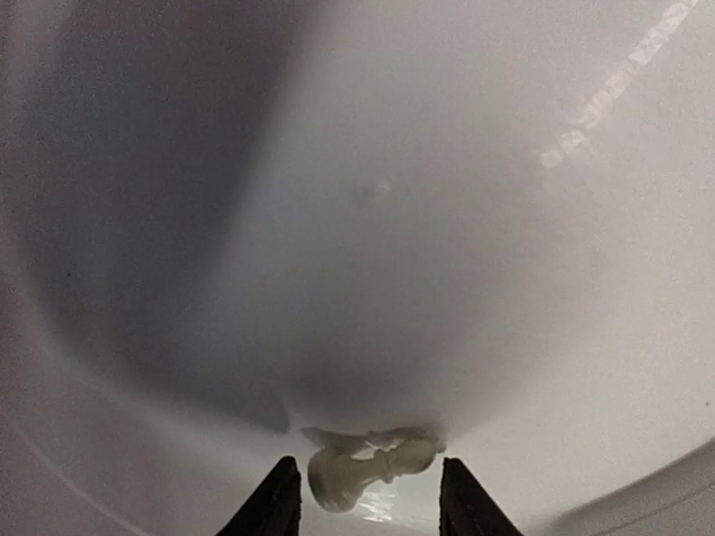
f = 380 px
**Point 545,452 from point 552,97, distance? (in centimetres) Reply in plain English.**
Best guess: 9.8 cm.

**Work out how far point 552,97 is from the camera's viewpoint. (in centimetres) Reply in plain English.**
That's 4.1 cm.

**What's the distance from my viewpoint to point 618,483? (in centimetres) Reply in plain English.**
It's 10.7 cm away.

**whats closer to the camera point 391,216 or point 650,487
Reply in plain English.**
Looks like point 391,216.

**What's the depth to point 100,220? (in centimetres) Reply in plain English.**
Approximately 6.5 cm.

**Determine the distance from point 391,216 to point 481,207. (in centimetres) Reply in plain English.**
Around 1.3 cm.

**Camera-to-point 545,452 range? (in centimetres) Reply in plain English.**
Roughly 9.4 cm.

